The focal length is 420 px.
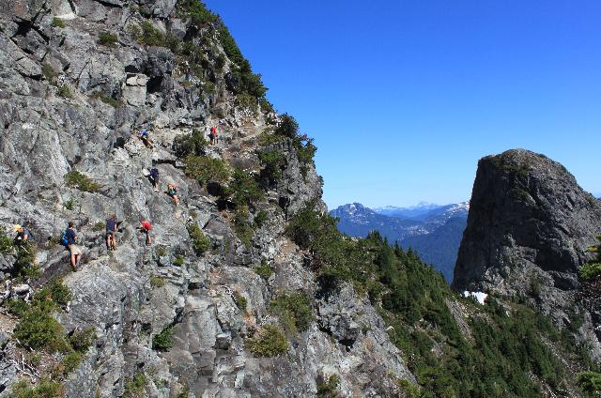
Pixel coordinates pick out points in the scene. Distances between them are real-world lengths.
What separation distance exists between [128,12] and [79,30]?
6088 mm

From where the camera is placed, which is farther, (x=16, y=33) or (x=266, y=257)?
(x=266, y=257)

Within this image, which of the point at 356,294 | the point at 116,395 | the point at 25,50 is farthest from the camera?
the point at 356,294

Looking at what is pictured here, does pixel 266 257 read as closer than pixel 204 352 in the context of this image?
No

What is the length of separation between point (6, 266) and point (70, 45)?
20847 millimetres

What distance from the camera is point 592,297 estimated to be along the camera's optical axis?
2348 cm

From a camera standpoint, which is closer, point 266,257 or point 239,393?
point 239,393

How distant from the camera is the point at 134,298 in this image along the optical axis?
18.8 m

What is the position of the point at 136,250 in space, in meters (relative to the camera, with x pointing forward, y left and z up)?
(21.16, 8.31, -2.60)

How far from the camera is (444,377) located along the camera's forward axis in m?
44.7

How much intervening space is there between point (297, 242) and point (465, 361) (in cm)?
3678

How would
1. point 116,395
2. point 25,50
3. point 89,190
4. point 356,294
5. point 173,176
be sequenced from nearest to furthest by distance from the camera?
point 116,395
point 89,190
point 25,50
point 173,176
point 356,294

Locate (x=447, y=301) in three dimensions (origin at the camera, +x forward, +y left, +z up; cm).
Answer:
(7994, -2817, -1971)

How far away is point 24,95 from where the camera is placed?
21953 millimetres

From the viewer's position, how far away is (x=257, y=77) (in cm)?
4675

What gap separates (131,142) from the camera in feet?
95.9

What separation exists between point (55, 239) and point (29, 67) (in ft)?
40.5

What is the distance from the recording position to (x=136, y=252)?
20984 mm

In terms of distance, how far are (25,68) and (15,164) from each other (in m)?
8.18

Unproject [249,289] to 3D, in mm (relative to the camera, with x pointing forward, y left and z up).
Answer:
(27219, 3340, -5914)

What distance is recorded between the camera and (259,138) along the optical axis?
131ft

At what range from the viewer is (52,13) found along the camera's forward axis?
31.7 meters

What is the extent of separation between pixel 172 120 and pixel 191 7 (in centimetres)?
1721
